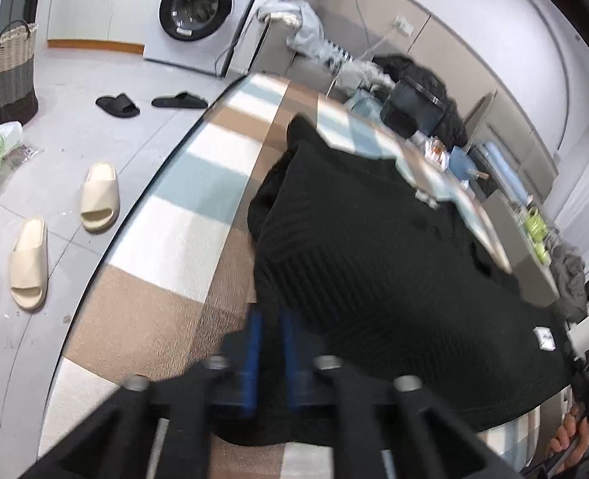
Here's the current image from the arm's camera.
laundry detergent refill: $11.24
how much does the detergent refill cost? the detergent refill costs $11.24.
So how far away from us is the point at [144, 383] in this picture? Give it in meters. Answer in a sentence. Along the camera's viewing axis, the point at [144, 383] is 0.061 metres out.
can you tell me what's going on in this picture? a piece of dark clothing is spread out on a patterned surface, with slippers on the tiled floor to the left and assorted clutter at the back.
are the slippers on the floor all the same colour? no, some are beige and some are black
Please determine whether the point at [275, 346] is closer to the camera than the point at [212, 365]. no
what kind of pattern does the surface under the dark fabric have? checked, in white, brown and blue-grey
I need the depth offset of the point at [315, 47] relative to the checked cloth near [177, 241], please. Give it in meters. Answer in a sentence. The depth gap between the checked cloth near [177, 241] and the farther point at [315, 47] is 1.054 metres.
